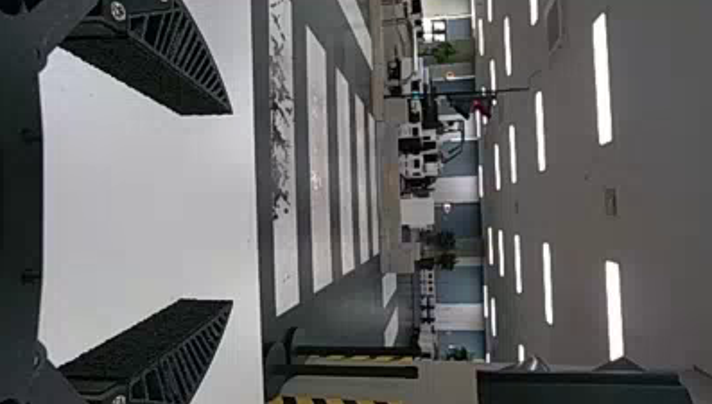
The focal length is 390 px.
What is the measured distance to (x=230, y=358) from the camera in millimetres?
562

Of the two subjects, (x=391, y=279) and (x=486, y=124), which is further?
(x=486, y=124)

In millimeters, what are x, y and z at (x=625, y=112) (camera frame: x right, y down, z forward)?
(2386, -797, 3357)

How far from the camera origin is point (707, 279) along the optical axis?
236.0 cm

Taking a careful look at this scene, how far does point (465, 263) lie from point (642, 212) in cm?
875.3

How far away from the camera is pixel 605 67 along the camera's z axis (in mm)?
3675

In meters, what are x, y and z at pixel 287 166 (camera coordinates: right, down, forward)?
(-0.479, -0.253, 2.771)

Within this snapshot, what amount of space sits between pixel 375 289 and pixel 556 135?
346.0cm

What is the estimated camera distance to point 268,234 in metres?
2.42

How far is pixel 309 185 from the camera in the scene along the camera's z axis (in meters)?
3.21

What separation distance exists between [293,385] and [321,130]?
2.15 metres

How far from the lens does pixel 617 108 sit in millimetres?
3481

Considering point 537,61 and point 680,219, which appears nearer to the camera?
point 680,219

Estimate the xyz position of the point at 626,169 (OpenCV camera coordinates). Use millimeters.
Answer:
(2389, -285, 3338)

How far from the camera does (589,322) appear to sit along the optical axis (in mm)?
4315

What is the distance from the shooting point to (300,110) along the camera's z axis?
120.63 inches

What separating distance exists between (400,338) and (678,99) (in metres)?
7.49

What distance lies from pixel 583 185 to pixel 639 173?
125.8cm

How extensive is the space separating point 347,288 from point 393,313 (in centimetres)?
399.6

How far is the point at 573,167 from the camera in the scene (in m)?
4.70

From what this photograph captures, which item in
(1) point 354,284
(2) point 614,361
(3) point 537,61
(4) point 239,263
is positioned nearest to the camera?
(4) point 239,263

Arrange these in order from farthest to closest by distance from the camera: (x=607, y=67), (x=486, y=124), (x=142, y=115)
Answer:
1. (x=486, y=124)
2. (x=607, y=67)
3. (x=142, y=115)

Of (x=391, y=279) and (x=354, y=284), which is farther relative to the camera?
(x=391, y=279)
